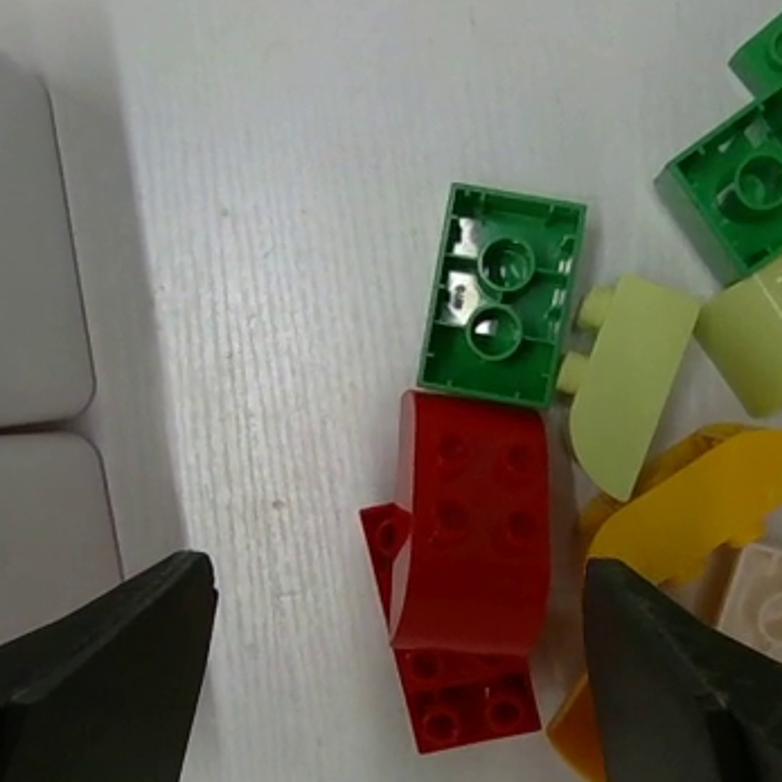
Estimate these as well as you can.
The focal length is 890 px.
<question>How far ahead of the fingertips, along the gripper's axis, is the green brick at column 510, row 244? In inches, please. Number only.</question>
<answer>3.6</answer>
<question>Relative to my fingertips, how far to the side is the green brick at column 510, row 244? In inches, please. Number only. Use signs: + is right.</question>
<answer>1.0</answer>
